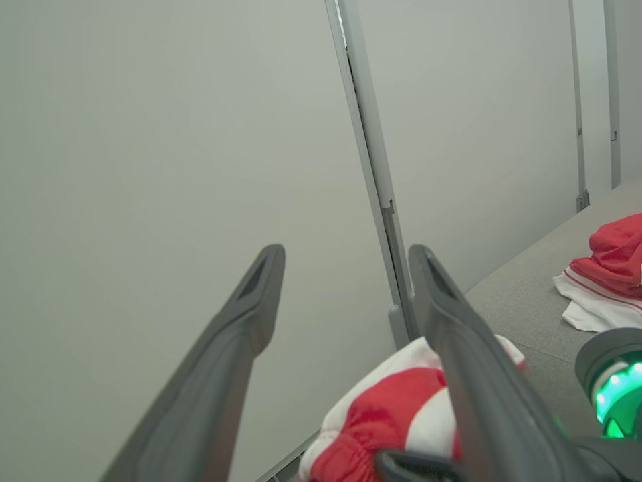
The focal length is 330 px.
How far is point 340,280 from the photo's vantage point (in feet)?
2.417

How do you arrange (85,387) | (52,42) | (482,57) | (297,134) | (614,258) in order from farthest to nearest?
(482,57) > (297,134) > (85,387) > (52,42) > (614,258)

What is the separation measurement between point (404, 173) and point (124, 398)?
712 mm

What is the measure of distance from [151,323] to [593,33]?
1.571 metres

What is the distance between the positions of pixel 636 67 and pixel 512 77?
424 millimetres

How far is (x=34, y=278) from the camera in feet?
1.567

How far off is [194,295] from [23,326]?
22.2cm

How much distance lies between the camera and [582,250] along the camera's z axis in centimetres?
57.6

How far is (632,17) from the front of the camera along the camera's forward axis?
33.95 inches

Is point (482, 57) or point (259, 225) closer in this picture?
point (259, 225)

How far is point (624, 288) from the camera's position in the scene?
392mm

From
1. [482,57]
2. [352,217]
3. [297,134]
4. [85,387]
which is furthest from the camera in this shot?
[482,57]

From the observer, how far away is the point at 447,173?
0.871 metres

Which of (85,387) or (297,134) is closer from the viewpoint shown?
(85,387)

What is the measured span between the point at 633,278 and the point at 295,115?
595 mm

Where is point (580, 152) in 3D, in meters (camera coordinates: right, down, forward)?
(1.075, -0.366, 1.221)

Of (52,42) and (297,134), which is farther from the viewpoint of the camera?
(297,134)

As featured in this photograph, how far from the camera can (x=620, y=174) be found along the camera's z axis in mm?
1091

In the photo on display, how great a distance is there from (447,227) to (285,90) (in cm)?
56.8

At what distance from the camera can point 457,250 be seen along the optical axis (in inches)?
36.90

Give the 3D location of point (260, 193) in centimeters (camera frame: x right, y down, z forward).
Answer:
(-11.0, -8.9, 62.0)

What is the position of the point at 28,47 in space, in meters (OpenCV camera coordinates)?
(-0.385, -0.254, 0.439)

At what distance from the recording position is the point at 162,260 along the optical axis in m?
0.554
